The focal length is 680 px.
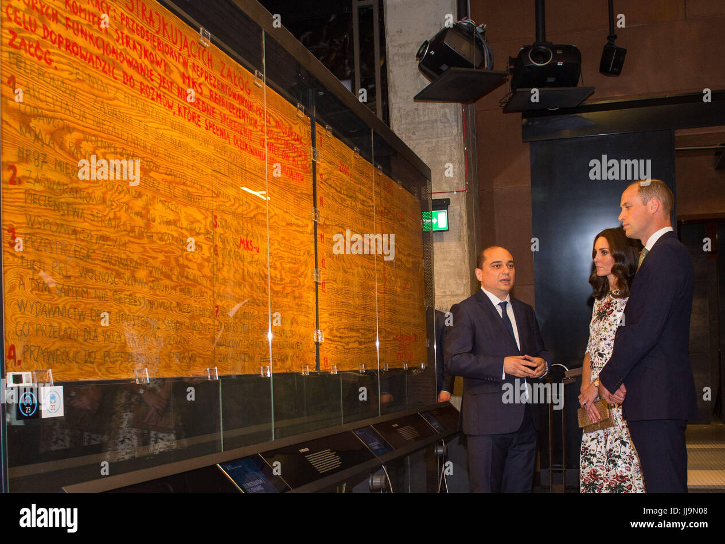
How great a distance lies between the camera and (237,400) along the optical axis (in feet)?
6.79

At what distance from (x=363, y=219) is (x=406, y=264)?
0.92 meters

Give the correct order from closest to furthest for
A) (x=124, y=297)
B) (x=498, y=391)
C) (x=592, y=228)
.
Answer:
1. (x=124, y=297)
2. (x=498, y=391)
3. (x=592, y=228)

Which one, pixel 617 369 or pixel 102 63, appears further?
pixel 617 369

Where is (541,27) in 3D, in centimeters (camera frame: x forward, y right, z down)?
(544, 143, -196)

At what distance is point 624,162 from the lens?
613 centimetres

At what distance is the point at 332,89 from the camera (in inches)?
125

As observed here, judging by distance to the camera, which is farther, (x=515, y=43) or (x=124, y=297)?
(x=515, y=43)

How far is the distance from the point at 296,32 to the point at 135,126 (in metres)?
4.93

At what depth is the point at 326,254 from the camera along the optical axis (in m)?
3.03

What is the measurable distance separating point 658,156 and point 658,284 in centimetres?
399

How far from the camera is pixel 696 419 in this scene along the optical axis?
2.50m

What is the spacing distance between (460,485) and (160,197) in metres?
3.13

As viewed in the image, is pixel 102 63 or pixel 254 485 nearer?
pixel 102 63

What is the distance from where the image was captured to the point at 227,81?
220 centimetres

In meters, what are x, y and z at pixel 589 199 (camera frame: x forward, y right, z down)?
(6.15, 2.06, -0.65)

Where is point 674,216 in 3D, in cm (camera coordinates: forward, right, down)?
(537, 247, -44)

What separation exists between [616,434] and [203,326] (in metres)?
2.25

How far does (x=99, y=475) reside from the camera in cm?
143

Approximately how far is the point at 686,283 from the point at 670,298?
0.12m

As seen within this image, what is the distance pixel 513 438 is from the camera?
3.38 meters

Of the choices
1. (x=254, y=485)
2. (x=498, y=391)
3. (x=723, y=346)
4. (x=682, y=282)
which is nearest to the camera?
(x=254, y=485)

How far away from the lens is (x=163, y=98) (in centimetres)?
185
